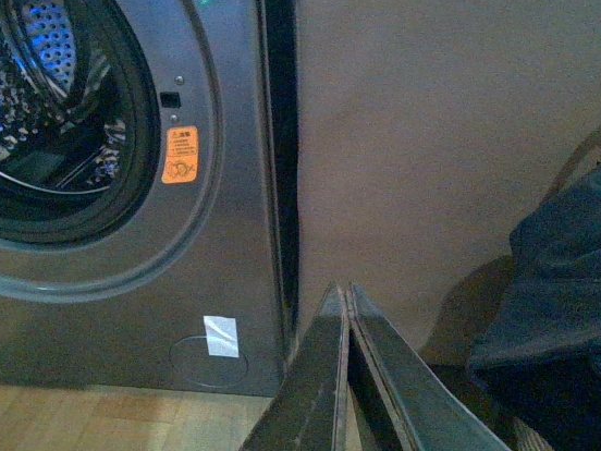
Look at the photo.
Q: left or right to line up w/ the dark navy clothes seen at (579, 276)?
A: Right.
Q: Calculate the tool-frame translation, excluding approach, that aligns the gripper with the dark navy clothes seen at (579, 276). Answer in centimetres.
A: Right by 16cm; down by 10cm.
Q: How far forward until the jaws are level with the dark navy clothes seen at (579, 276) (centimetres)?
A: 12cm.
